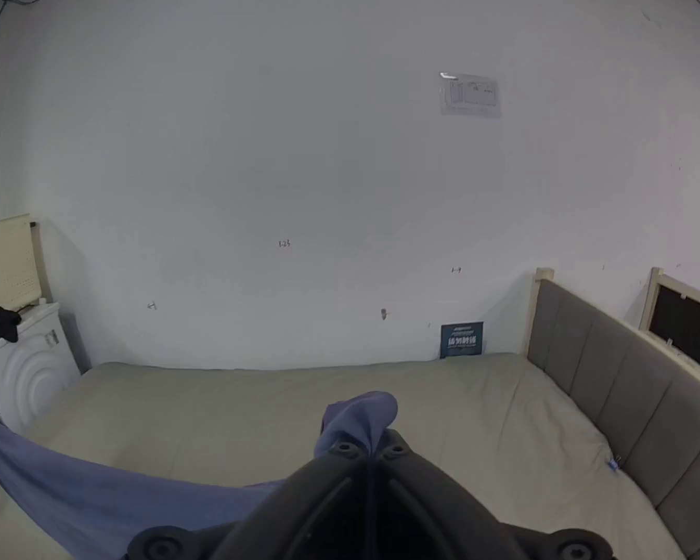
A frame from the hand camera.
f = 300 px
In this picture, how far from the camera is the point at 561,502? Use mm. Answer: 385mm.
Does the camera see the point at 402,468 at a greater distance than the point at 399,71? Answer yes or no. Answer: No.
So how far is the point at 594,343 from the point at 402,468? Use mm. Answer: 851mm.
